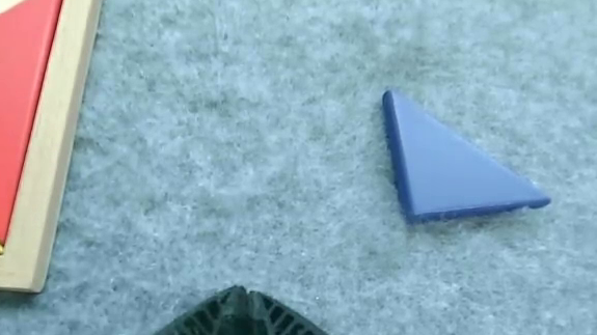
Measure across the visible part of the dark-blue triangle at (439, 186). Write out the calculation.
Real span: about 3.3 cm
Edge pixels: (415, 223), (469, 143)
Apparent span = sqrt((469 - 415)^2 + (223 - 143)^2) = 97 px
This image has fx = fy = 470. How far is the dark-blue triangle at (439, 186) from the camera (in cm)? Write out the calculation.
Depth = focal length * real span / apparent span = 470 * 3.3 / 97 = 16.0 cm
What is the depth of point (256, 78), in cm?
16.8
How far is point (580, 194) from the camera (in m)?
0.164
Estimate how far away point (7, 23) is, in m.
0.157
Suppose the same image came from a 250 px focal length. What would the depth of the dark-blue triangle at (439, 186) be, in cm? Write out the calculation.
Depth = focal length * real span / apparent span = 250 * 3.3 / 97 = 8.5 cm
